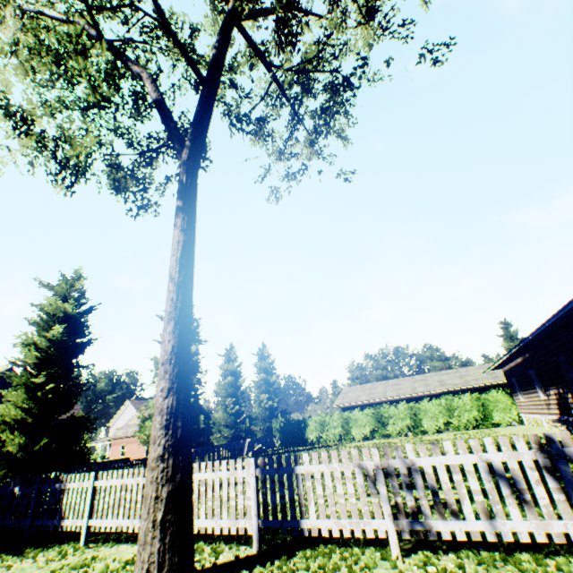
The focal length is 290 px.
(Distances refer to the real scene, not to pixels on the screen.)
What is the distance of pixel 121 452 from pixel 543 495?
4918cm

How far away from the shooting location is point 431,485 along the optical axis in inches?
175

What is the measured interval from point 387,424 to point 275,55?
2981 cm

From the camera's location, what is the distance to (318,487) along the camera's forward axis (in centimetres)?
514

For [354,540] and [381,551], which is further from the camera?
[354,540]

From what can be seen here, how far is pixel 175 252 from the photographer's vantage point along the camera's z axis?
6285 mm

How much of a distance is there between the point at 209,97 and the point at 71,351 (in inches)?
619

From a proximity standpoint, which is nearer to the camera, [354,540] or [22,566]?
[354,540]

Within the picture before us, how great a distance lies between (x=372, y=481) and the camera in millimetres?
4809

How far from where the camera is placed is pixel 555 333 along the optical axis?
41.1ft

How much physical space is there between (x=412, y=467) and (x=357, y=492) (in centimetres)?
508

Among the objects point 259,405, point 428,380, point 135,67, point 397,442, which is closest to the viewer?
point 135,67

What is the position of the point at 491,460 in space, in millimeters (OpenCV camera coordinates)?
(3020, 2559, 4211)

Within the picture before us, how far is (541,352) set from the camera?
48.4 feet

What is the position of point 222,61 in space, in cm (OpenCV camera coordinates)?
(-184, -646, 822)

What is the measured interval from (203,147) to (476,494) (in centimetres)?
910

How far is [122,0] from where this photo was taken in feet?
29.8

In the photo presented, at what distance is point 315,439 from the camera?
29.5 metres

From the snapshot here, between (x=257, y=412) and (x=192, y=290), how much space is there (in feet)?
104

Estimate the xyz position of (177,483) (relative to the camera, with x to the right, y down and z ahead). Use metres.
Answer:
(-1.72, 3.10, 4.52)

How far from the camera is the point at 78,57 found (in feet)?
25.4

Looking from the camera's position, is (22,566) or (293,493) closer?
(293,493)

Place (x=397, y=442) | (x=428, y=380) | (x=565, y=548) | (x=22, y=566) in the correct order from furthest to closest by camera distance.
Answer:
1. (x=428, y=380)
2. (x=397, y=442)
3. (x=22, y=566)
4. (x=565, y=548)
